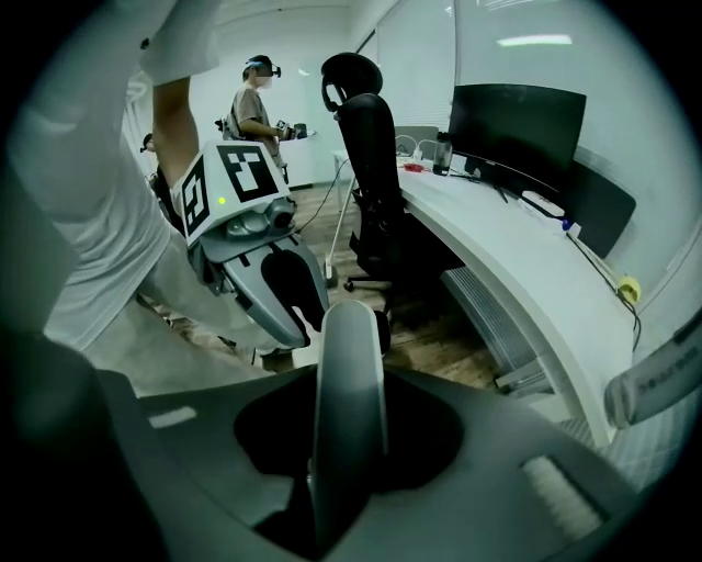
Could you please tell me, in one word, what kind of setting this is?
Office

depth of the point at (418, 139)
approx. 0.97m

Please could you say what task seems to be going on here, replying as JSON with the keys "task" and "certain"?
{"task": "people appear to be using or testing hand-held gripper devices", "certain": false}

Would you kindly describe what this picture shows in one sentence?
A fisheye view from a gripper shows a room with a curved white desk, a monitor, a black high-backed chair, a person close by on the left next to a device bearing black-and-white markers, and another person wearing headgear in the background.

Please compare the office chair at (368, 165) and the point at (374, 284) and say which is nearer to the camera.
the office chair at (368, 165)

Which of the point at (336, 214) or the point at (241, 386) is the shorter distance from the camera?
the point at (241, 386)

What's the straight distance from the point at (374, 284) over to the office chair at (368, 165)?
approx. 0.85m

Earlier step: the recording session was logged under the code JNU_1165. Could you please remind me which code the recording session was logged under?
The recording session was logged under the code JNU_1165.

